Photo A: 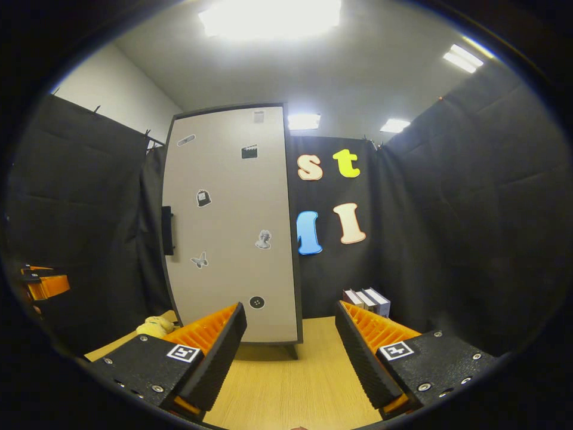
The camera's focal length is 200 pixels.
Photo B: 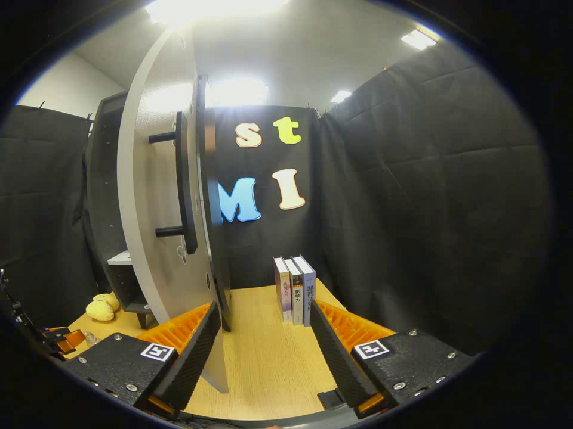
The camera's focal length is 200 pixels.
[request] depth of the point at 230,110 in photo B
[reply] 40 cm
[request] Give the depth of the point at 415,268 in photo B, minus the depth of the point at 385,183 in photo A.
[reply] -17 cm
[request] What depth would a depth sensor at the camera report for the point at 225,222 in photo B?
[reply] 39 cm
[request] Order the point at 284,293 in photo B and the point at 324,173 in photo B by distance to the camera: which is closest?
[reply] the point at 284,293 in photo B
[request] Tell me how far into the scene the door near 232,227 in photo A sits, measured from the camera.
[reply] 16 cm
